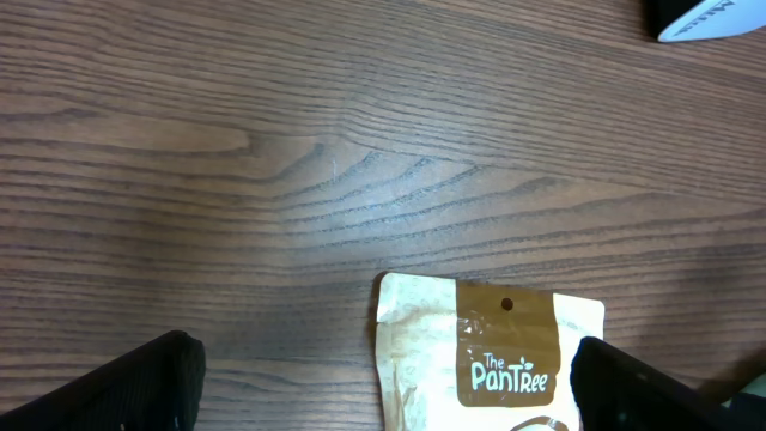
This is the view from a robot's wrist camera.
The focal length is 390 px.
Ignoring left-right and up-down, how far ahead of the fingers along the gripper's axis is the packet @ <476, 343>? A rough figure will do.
Around 90 mm forward.
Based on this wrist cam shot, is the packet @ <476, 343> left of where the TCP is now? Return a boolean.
False
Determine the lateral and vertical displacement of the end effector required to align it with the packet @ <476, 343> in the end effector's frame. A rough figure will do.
Go 51 mm right and 84 mm down.
